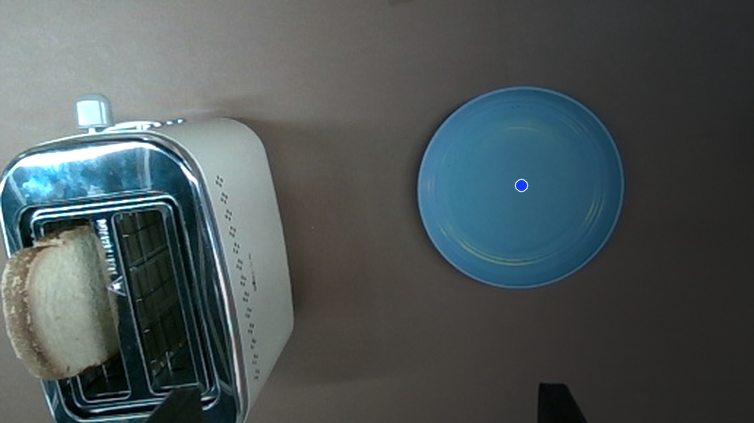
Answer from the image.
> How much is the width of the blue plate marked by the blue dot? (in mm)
201mm
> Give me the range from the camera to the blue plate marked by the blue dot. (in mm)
560mm
